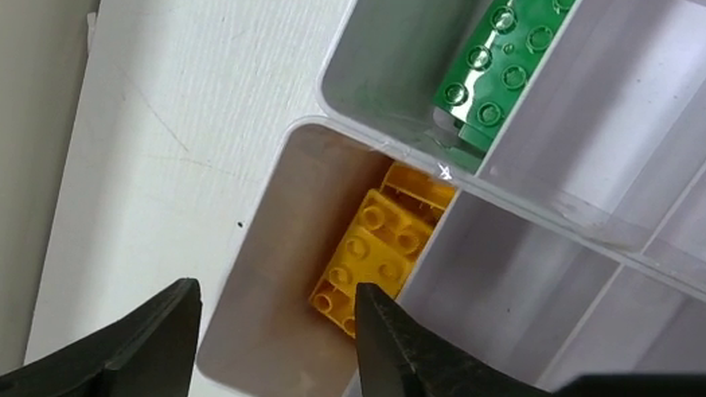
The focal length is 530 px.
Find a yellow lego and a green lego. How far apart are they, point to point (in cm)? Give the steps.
Yellow lego: pixel (379, 249), depth ≈ 21.1 cm
Green lego: pixel (482, 88), depth ≈ 21.0 cm
Difference in the image plane ≈ 7.6 cm
Depth difference = 21.1 - 21.0 = 0.1 cm
Total distance = √(difference in the image plane² + depth difference²) = √(7.6² + 0.1²) = 7.6 cm
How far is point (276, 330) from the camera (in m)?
0.205
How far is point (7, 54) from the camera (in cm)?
32.3
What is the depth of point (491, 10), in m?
0.204
